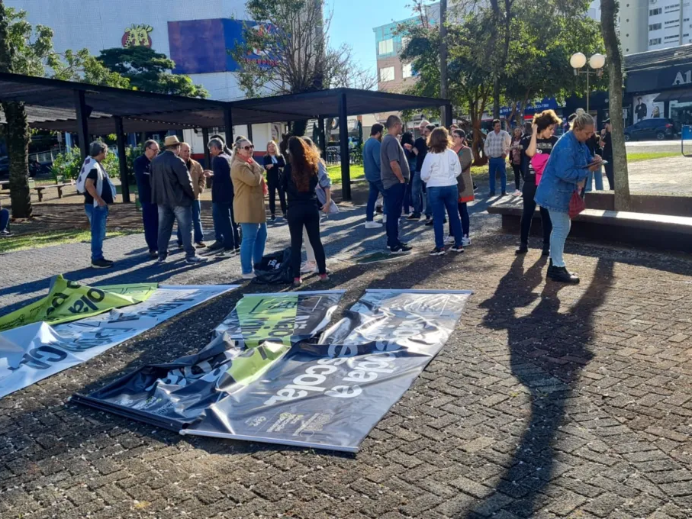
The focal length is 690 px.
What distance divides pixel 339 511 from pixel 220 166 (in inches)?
295

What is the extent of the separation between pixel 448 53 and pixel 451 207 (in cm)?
2055

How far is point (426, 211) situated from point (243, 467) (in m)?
9.79

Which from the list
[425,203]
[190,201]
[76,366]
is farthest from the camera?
[425,203]

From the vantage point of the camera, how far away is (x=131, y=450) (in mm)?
3915

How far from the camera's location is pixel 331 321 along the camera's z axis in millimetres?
6441

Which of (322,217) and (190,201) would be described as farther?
(322,217)

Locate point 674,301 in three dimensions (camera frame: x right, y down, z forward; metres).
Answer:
(3.04, 0.39, 6.50)

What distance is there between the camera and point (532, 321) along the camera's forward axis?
6.09m

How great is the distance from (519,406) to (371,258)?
5.41 m

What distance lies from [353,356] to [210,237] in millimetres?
7982

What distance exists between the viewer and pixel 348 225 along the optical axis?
1350 centimetres

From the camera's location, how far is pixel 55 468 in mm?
3741

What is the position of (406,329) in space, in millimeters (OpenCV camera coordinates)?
(518, 602, 5945)

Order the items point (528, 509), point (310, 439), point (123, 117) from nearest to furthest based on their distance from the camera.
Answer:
point (528, 509) < point (310, 439) < point (123, 117)

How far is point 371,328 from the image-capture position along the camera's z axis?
6.02m

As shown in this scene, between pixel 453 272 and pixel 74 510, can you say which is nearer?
pixel 74 510

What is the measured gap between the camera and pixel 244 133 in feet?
165

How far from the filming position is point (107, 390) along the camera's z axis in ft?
15.7

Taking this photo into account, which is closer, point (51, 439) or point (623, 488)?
point (623, 488)

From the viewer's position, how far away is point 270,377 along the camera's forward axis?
4921 millimetres

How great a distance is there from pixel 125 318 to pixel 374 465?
404 centimetres

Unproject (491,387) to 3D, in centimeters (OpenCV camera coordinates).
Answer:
(97, 85, 463)
